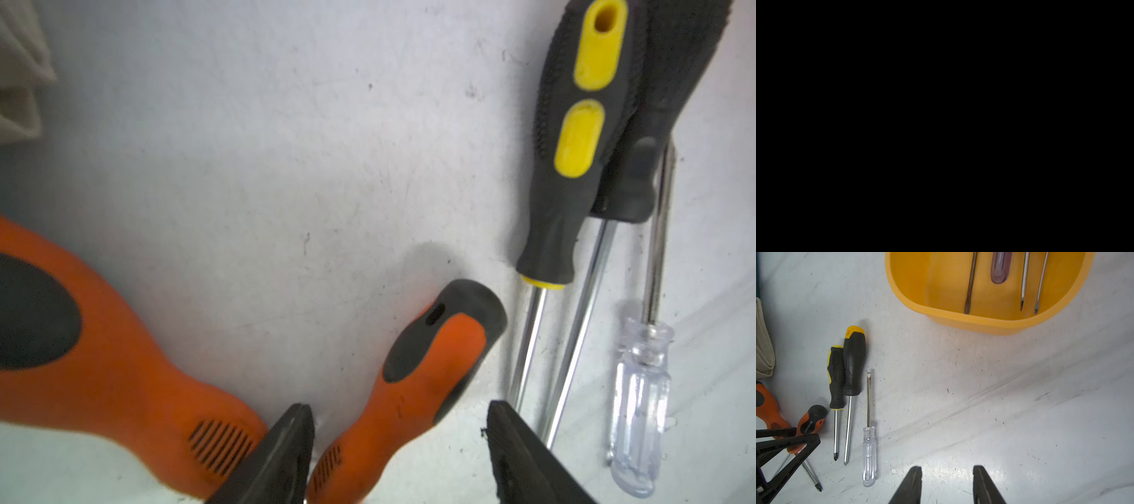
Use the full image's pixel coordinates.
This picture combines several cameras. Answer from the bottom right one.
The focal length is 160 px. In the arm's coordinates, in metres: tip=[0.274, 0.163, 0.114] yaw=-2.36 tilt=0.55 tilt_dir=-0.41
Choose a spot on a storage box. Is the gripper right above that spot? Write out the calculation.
Storage box: pixel (971, 321)
Going straight down, the gripper lands at: (966, 432)
Error right in the image ≈ 0.011 m
Error up in the image ≈ 0.100 m
Image right, in the arm's axes = (cos(yaw), sin(yaw)) = (cos(-2.36), sin(-2.36)) = (-0.710, -0.704)
Image up, in the arm's axes = (-sin(yaw), cos(yaw)) = (0.704, -0.710)
Move = error right × image right + error up × image up = 0.011 × (-0.710, -0.704) + 0.100 × (0.704, -0.710) = (0.063, -0.079) m
Goal = tip + move = (0.274, 0.163) + (0.063, -0.079) = (0.337, 0.084) m
Distance to move = √(0.063² + (-0.079)²) = 0.101 m
Lined up (within 0.02 m)? 0.101 ≥ 0.02, so no
